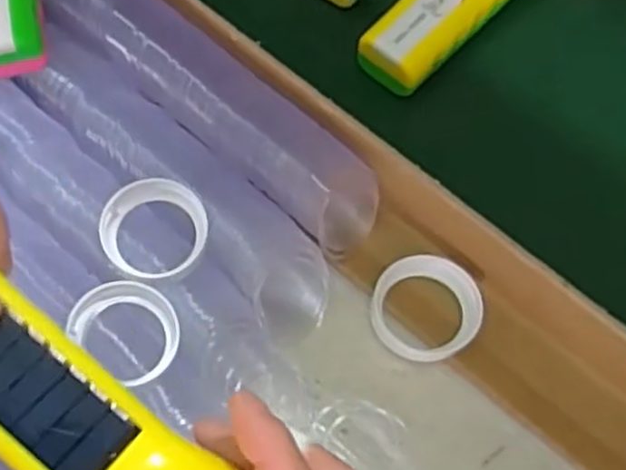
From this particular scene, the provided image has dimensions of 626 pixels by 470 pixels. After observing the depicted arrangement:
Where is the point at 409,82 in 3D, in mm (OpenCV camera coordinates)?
(53, -87, 451)

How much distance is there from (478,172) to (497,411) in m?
0.18

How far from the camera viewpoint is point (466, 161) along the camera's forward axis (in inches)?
20.04

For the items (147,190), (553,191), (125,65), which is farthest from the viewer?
(553,191)

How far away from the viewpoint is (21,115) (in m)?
0.40

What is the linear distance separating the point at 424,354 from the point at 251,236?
10.9 cm

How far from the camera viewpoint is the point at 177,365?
1.158ft

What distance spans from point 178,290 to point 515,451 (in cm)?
18.7

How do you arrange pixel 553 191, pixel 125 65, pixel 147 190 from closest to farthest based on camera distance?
pixel 147 190, pixel 125 65, pixel 553 191

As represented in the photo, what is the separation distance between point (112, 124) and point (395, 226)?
166mm

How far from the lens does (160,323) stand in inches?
14.02

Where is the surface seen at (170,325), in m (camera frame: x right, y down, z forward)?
(-0.070, 0.044, 0.349)

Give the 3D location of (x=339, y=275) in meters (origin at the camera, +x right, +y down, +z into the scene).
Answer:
(0.014, 0.023, 0.404)

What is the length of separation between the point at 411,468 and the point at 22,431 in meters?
0.22

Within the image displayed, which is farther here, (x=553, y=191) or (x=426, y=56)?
(x=553, y=191)

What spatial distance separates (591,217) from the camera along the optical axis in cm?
50.0

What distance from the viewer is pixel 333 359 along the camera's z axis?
399mm

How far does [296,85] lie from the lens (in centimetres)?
40.3

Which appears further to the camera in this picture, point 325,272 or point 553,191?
point 553,191

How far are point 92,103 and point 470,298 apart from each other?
231 mm

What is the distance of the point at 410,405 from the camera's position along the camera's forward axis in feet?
1.25

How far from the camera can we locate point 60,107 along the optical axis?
412 millimetres

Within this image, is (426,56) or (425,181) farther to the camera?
(426,56)
